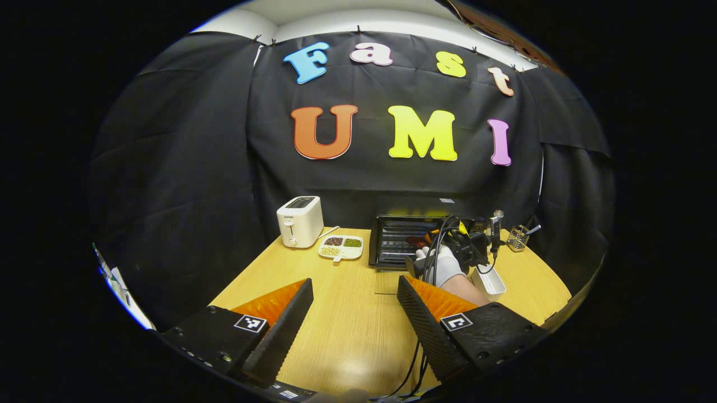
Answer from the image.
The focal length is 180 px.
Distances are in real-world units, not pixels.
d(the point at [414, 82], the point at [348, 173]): 0.616 metres
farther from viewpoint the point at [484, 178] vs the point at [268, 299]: the point at [484, 178]
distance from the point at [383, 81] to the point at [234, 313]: 0.962 metres
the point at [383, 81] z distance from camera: 0.650 metres
